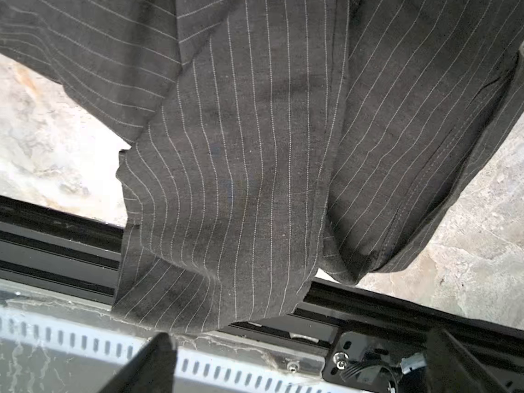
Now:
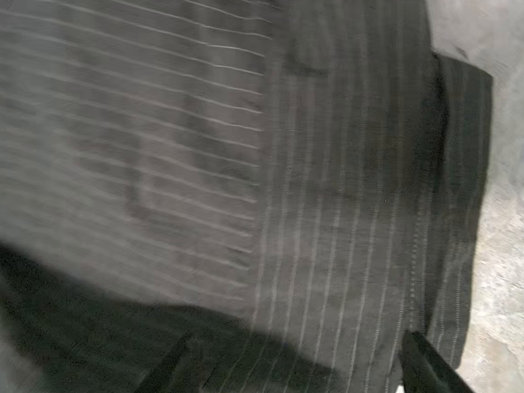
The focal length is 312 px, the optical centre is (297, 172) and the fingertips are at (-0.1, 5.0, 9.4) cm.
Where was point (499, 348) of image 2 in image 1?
[430, 264]
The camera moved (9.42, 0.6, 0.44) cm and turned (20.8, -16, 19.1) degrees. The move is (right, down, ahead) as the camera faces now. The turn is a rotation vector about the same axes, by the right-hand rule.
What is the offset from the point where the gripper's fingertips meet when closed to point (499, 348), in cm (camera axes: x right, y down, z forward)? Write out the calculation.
Same point in image 1: (430, 264)
Lens distortion: small
Corrected for the turn = (430, 264) rotated by (-20.8, 16, -19.1) degrees = (651, 353)
Parallax in x = 651 - 499 = 152 px
Pixels from centre = 651 - 297 = 354 px
Depth = (focal length * move right - pixels from centre * move ahead) / parallax = (312 * 9.42 - 354 * 0.44) / 152 = (2939.04 - 155.76) / 152 = 2783.28 / 152 = 18.3 cm
Right of the camera ≈ 11.9 cm
Down from the camera ≈ 9.7 cm
Offset = (right, down, depth) - fingertips = (11.9, 9.7, 18.3) - (-0.1, 5.0, 9.4) = (12.0, 4.7, 8.9) cm
Between the fingers? no
